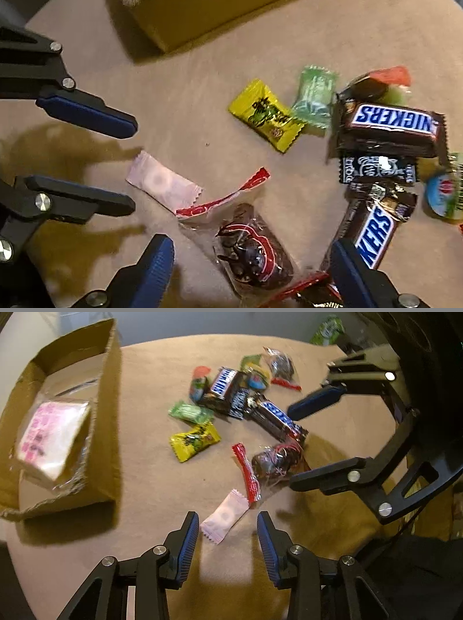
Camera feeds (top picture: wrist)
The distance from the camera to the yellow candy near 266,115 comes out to 6.8 inches.
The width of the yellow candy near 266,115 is 1.0 inches.
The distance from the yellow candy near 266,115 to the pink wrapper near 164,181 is 2.9 inches.
